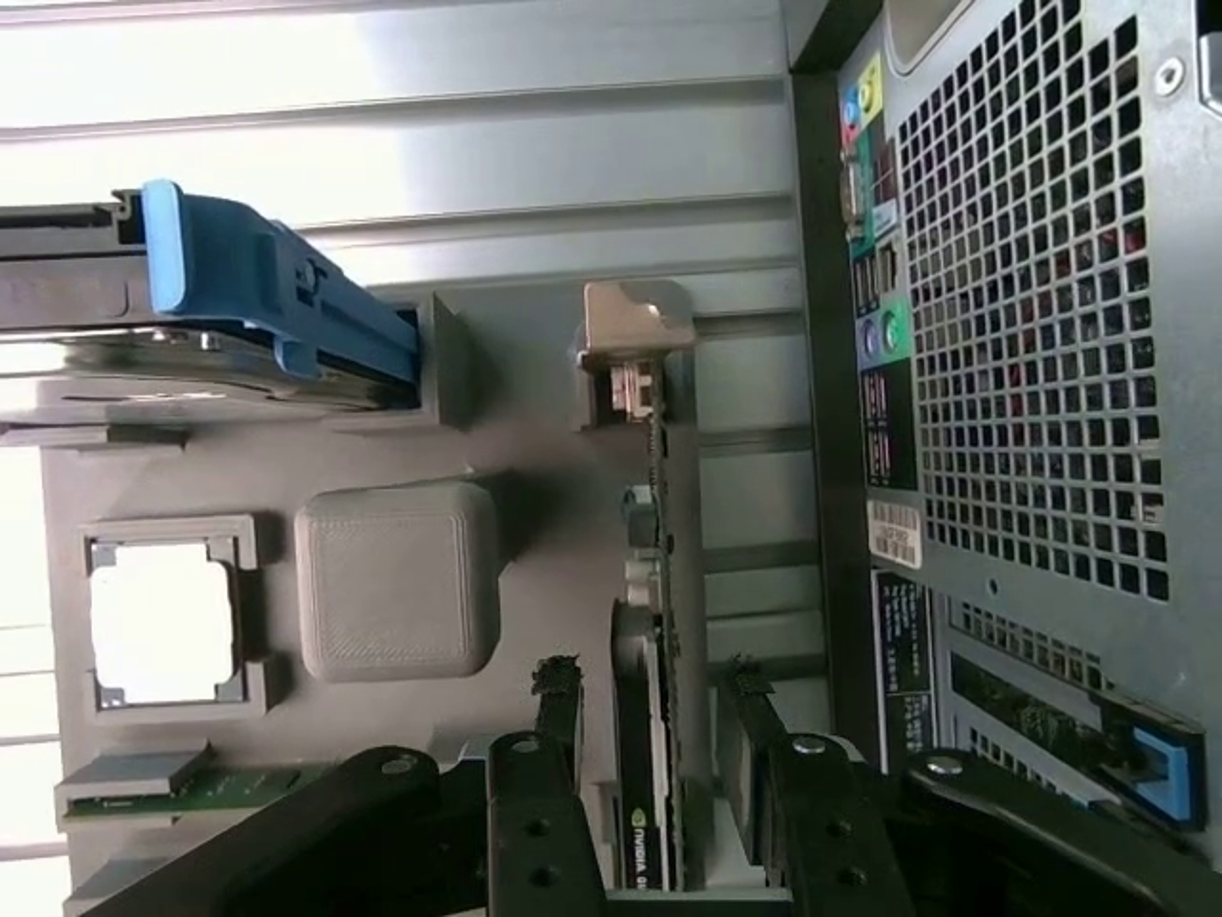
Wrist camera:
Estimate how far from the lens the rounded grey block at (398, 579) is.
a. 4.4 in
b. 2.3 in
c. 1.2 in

a

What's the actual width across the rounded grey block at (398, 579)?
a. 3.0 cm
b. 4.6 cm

a

